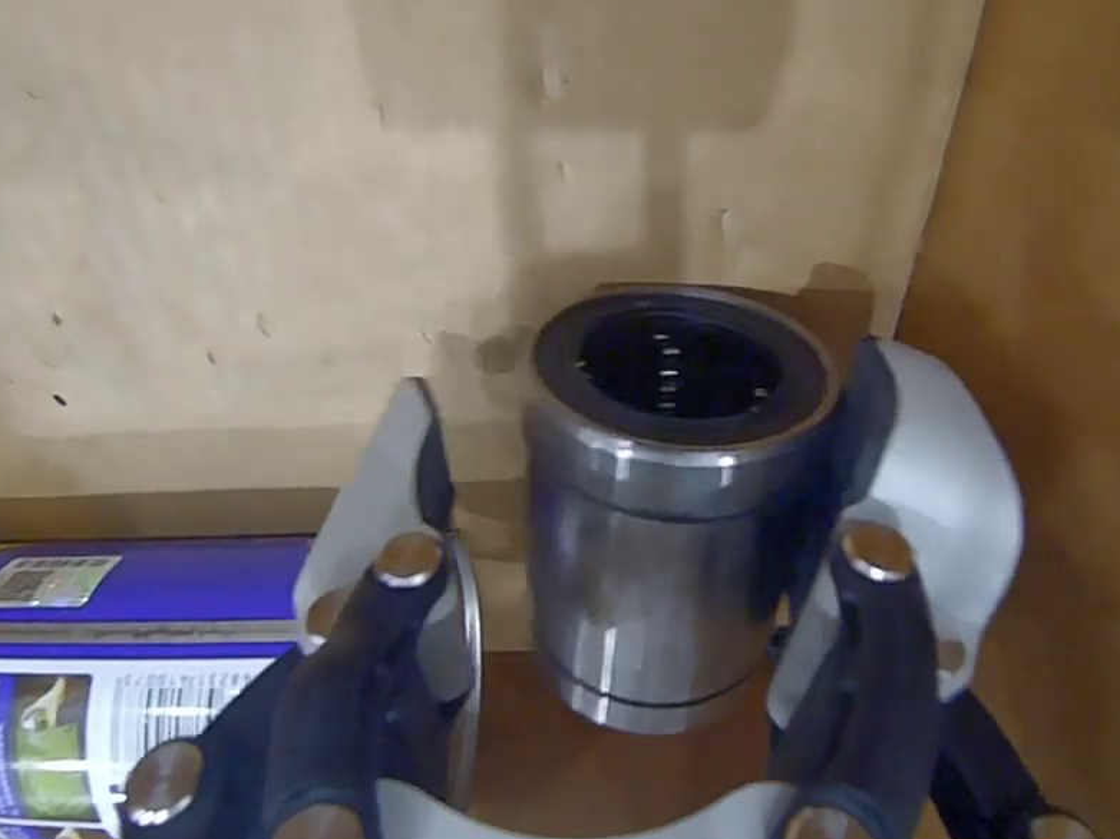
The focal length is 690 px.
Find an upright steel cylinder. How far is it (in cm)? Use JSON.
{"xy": [656, 545], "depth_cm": 10.0}
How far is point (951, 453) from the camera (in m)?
0.090
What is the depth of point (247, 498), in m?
0.162
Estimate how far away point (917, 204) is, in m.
0.123
